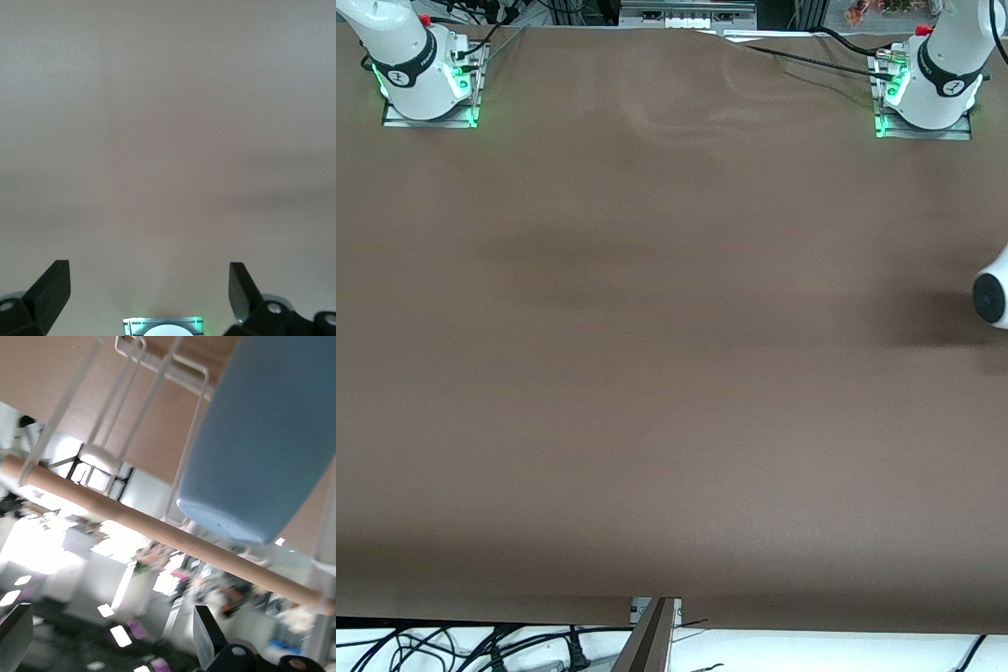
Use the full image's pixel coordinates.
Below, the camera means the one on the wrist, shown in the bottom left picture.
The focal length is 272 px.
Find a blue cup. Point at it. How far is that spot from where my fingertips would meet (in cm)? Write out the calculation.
Where the fingertips would meet: pixel (114, 609), depth ~ 16.4 cm
Blue cup: pixel (273, 434), depth ~ 12.7 cm
Forward = object depth - fingertip depth = 12.7 - 16.4 = -3.7 cm
Right of the fingertips ~ 7.7 cm
Down from the fingertips ~ -9.6 cm
Total distance = sqrt(forward**2 + right**2 + down**2) = sqrt((-3.7)**2 + 7.7**2 + (-9.6)**2) = 12.9 cm
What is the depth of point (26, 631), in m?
0.14
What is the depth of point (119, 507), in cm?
16.8
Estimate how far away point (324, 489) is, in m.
0.37
